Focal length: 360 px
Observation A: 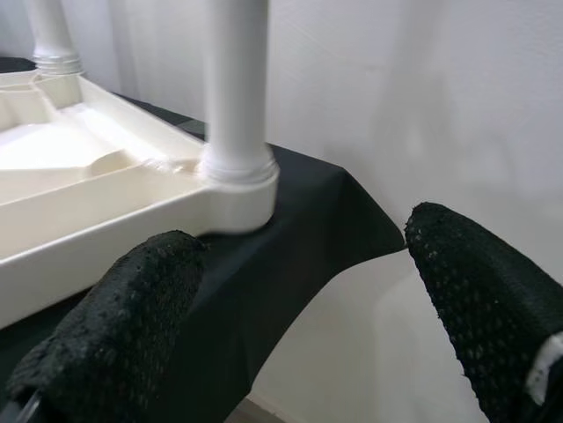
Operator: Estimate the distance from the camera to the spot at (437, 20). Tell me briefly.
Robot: Close to 342 millimetres.
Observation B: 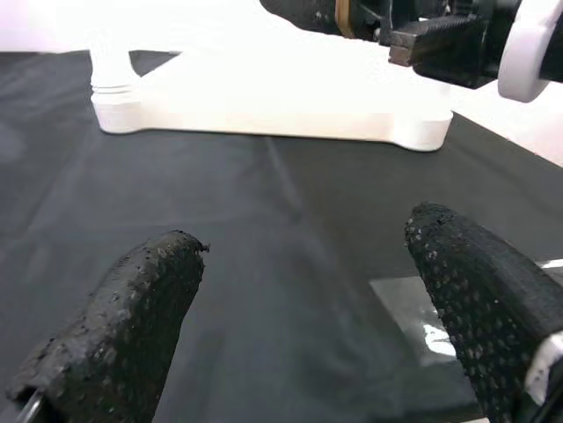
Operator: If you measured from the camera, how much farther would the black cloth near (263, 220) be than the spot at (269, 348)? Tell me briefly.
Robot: Just about 83 millimetres.
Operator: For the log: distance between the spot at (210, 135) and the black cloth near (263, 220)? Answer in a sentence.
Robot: My estimate is 159 millimetres.
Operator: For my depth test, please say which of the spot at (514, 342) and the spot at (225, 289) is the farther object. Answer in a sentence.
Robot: The farther one is the spot at (225, 289).
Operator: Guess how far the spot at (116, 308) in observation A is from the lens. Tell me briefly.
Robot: 63 millimetres.
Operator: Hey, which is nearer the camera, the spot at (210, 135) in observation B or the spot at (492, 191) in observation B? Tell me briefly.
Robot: The spot at (492, 191) in observation B, I think.
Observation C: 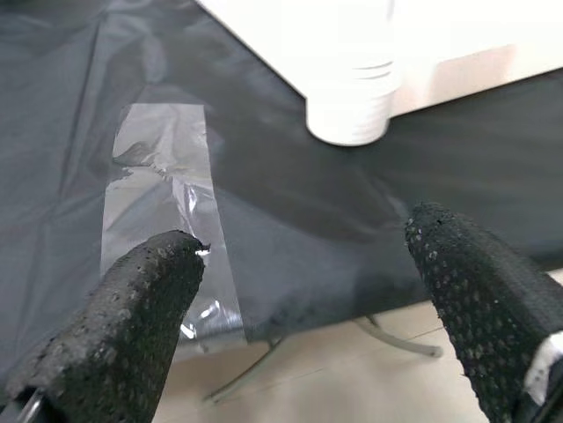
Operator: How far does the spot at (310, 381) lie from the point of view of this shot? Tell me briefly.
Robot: Roughly 800 millimetres.
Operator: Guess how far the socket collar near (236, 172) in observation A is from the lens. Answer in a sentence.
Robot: The depth is 236 millimetres.
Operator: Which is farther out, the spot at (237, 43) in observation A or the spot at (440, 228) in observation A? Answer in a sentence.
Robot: I think the spot at (237, 43) in observation A.
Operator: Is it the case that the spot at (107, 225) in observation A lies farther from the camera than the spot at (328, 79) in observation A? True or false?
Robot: false
